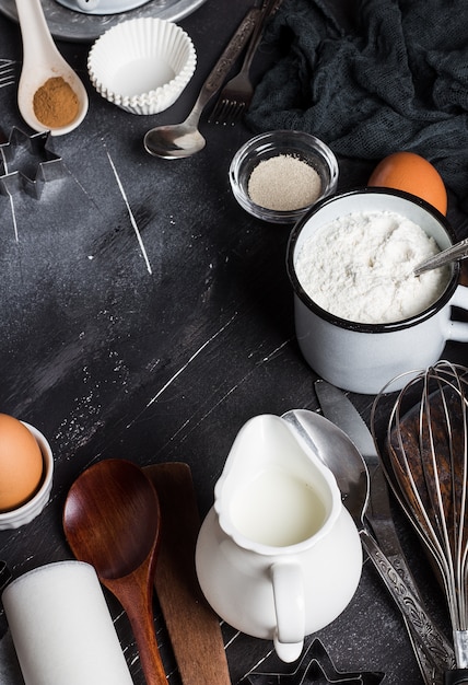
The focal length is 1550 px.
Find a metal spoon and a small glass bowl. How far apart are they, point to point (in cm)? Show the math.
Metal spoon: pixel (355, 506), depth ≈ 80.7 cm
Small glass bowl: pixel (276, 149), depth ≈ 93.2 cm
Difference across the image ≈ 20.5 cm
Depth difference = 93.2 − 80.7 = 12.5 cm
Straight-line distance = √(difference across the image² + depth difference²) = √(20.5² + 12.5²) = 24.0 cm
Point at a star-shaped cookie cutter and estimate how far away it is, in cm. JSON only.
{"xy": [316, 672], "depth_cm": 77.4}
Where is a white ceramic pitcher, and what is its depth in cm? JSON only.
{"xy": [277, 540], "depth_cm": 73.6}
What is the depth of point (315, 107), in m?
0.928
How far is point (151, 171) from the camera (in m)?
0.937
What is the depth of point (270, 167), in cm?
91.4
